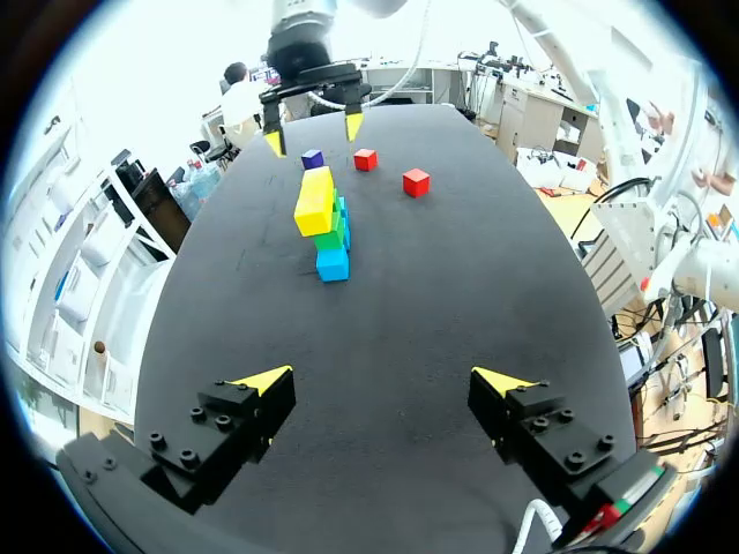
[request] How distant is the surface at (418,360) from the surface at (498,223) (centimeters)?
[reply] 23.1
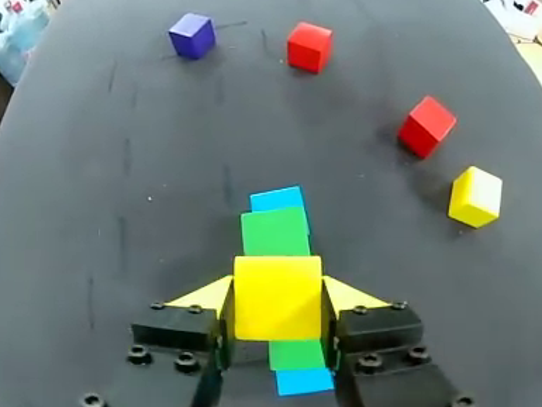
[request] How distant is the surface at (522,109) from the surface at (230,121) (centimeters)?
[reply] 30.7
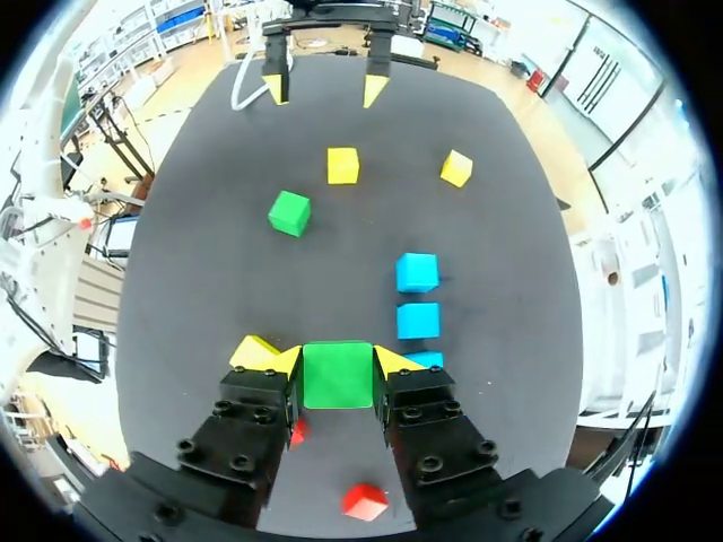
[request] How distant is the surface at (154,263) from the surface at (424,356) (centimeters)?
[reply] 30.2
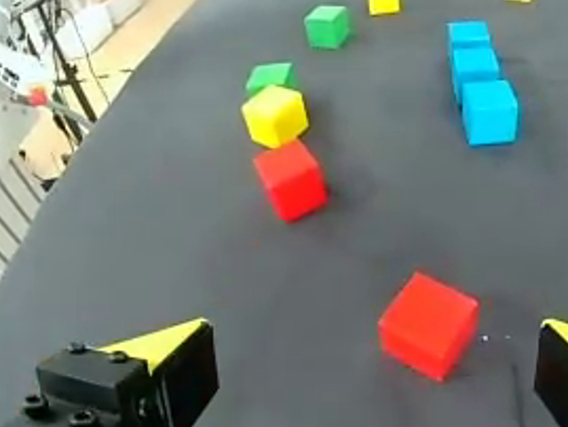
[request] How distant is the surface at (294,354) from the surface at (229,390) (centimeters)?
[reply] 3.6
